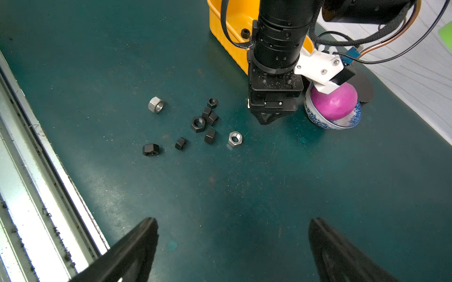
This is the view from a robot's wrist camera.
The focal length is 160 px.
> Keeping the pink ball visible while masking the black nut at (x=151, y=149), from which side of the image should a card slide in: right or left?
[A] right
[B] left
[B]
> Would a left-to-right scan of this photo reach the pink ball before the small silver nut at (x=156, y=103)?
[A] no
[B] yes
[A]
> To retreat from the small silver nut at (x=156, y=103), should a gripper at the image's centre head right or left in the picture?
[A] right
[B] left
[A]
> Which vertical edge of the picture, right or left, is nearest to the black nut at (x=151, y=149)?
[A] left
[B] right
[A]
